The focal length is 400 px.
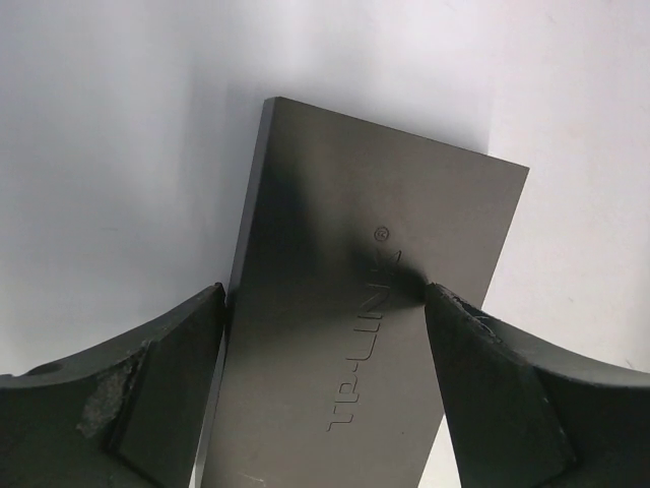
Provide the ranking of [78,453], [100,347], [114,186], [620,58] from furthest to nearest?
[620,58] > [114,186] > [100,347] > [78,453]

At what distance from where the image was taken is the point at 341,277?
139mm

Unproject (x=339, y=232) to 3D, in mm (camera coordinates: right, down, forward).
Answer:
(4, -5, 134)

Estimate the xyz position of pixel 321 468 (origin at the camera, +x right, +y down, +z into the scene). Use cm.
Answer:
(-0.3, 9.1, 16.2)

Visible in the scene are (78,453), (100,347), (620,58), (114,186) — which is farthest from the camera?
(620,58)

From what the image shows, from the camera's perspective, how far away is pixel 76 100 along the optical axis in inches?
4.73

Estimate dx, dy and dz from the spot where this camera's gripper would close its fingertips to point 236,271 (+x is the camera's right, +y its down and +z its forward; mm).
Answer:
(-30, -9, -11)

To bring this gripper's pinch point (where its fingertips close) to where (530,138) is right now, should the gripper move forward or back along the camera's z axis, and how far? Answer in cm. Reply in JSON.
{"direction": "forward", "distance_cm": 2.4}

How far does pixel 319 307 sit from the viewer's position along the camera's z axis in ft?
0.46

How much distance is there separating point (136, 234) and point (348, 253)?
0.242 feet

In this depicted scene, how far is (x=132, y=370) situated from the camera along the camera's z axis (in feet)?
0.26

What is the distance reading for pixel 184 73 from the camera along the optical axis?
127 mm

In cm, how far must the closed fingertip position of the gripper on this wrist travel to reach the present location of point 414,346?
4.2

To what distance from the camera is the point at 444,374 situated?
0.12 meters

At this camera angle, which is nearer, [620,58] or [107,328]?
[107,328]

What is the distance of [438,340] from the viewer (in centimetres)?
13.3

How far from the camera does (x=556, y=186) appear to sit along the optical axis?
0.610ft

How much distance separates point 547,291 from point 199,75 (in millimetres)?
191

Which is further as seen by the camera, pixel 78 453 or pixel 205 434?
pixel 205 434

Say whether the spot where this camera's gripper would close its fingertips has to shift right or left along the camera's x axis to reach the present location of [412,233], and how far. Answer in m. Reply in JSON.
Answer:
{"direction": "right", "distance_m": 0.032}

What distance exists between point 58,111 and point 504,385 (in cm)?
14.4

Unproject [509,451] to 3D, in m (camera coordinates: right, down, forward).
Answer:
(0.038, 0.042, 0.082)

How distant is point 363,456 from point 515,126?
15.5 centimetres

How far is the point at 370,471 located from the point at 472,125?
0.15 metres

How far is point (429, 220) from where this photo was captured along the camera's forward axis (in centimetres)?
14.3

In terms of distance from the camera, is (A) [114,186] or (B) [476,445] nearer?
(B) [476,445]
